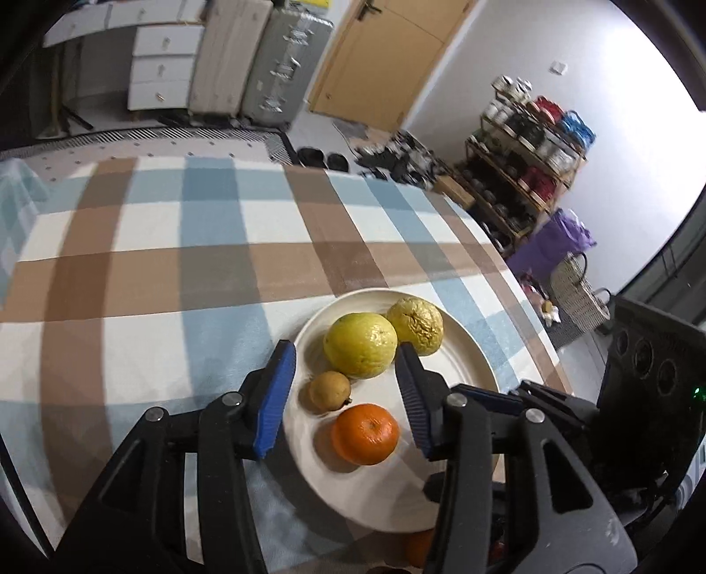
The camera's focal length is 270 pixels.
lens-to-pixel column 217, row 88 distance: 41.3 in
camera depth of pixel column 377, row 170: 59.9 in
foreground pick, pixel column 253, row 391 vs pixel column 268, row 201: pixel column 253, row 391
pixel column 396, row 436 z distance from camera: 5.7 in
